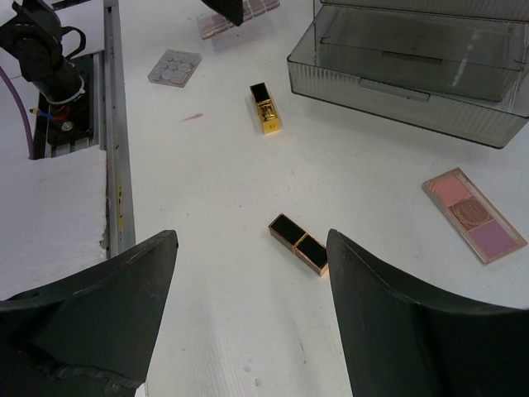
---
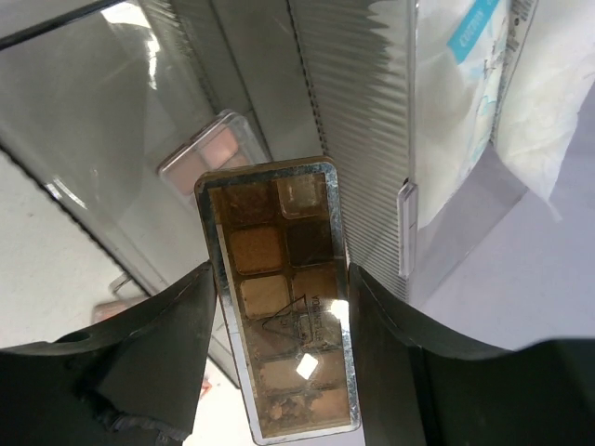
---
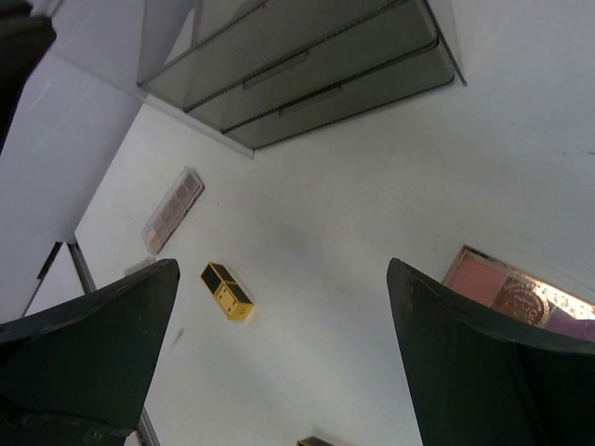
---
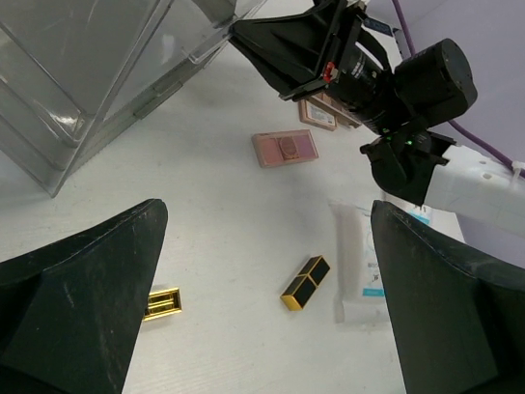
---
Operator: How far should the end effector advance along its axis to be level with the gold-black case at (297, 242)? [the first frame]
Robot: 10.0 centimetres.
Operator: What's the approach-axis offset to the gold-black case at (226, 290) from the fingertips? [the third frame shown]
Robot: 11.5 centimetres.
